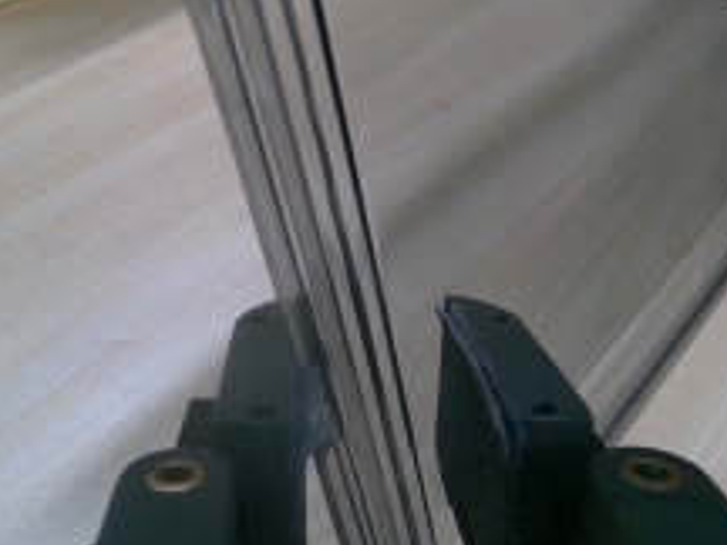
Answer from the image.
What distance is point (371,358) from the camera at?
About 0.091 metres
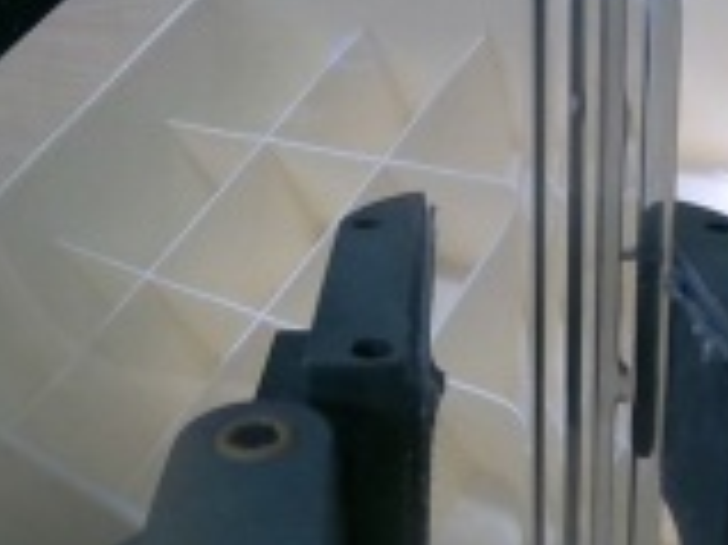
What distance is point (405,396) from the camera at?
About 0.076 metres
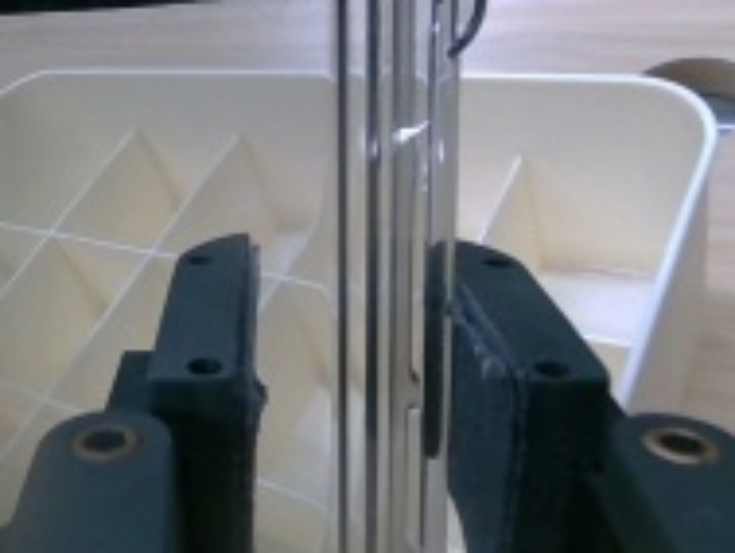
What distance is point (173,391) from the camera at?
About 0.075 metres
